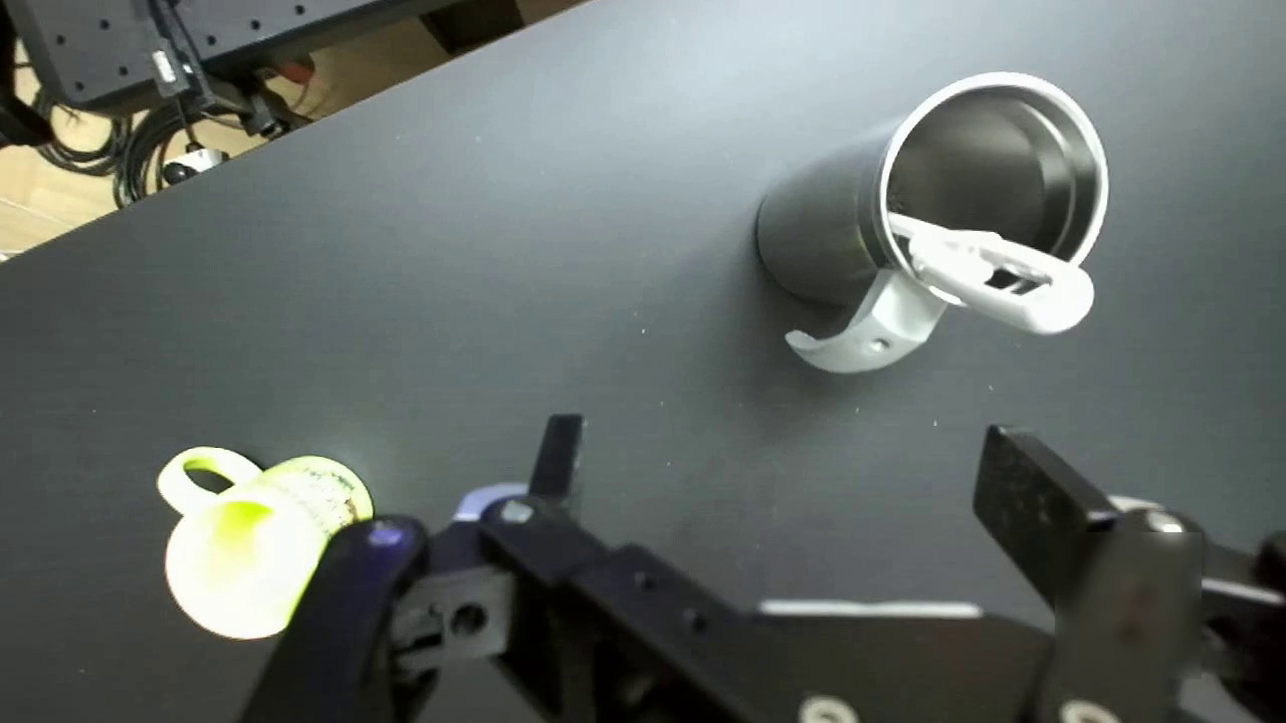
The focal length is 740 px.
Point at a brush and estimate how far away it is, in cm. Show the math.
Location: (966, 270)
Opposite edges: (972, 308), (1000, 236)
Size in the image = sqrt((1000 - 972)^2 + (308 - 236)^2) = 77 px
True size ≈ 2.5 cm
Depth = focal length * true size / size in the image = 740 * 2.5 / 77 = 24.0 cm
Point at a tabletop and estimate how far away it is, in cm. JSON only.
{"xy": [602, 250], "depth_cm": 49.9}
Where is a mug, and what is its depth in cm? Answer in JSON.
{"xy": [267, 542], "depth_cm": 44.2}
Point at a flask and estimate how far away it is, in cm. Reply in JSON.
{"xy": [824, 225], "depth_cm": 35.1}
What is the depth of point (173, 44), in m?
0.456
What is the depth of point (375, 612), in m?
0.091
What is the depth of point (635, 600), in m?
0.088
